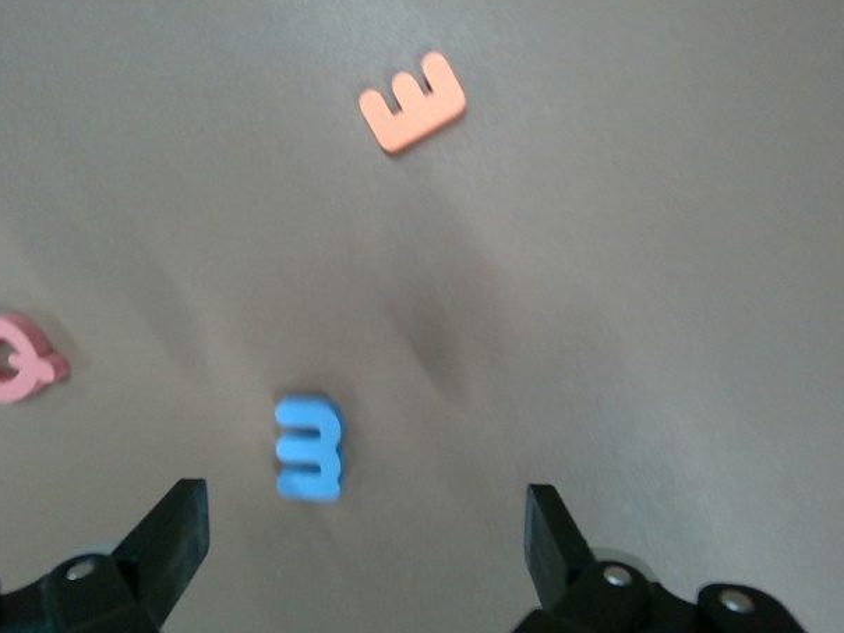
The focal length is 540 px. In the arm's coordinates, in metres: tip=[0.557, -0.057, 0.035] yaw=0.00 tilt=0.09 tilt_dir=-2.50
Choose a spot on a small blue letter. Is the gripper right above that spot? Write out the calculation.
Small blue letter: at (309, 458)
Where the gripper would land: (382, 454)
Error right in the image ≈ -0.026 m
Error up in the image ≈ 0.002 m
Image right, in the arm's axes = (cos(yaw), sin(yaw)) = (cos(0.00), sin(0.00)) = (1.000, 0.000)
Image up, in the arm's axes = (-sin(yaw), cos(yaw)) = (0.000, 1.000)
Move = error right × image right + error up × image up = -0.026 × (1.000, 0.000) + 0.002 × (0.000, 1.000) = (-0.026, 0.002) m
Target = tip + move = (0.557, -0.057) + (-0.026, 0.002) = (0.531, -0.055) m
Length of the move = √((-0.026)² + 0.002²) = 0.026 m
Lined up (within 0.02 m)? 0.026 ≥ 0.02, so no
